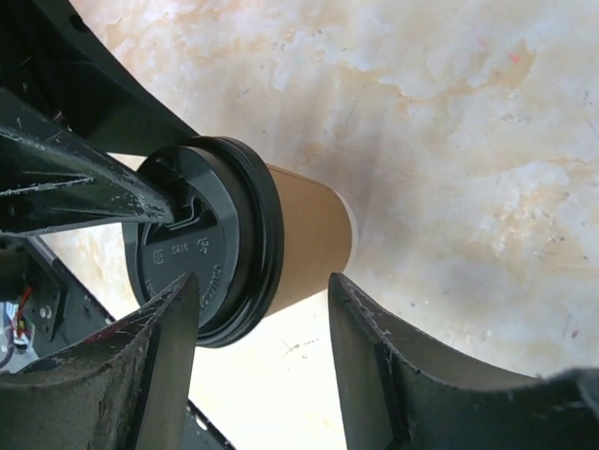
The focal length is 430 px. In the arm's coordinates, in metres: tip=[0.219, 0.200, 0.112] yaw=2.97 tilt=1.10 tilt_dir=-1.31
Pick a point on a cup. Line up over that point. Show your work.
Cup: at (305, 234)
Where the gripper would land: (388, 271)
Error right in the image ≈ -0.008 m
Error up in the image ≈ 0.018 m
Image right, in the arm's axes = (cos(yaw), sin(yaw)) = (cos(2.97), sin(2.97)) = (-0.985, 0.171)
Image up, in the arm's axes = (-sin(yaw), cos(yaw)) = (-0.171, -0.985)
Move = error right * image right + error up * image up = -0.008 * (-0.985, 0.171) + 0.018 * (-0.171, -0.985) = (0.005, -0.019) m
Goal = tip + move = (0.219, 0.200) + (0.005, -0.019) = (0.224, 0.181) m
Length of the move = sqrt(0.005^2 + (-0.019)^2) = 0.01965 m
Lined up before moving (within 0.02 m)? 0.01965 < 0.02, so yes
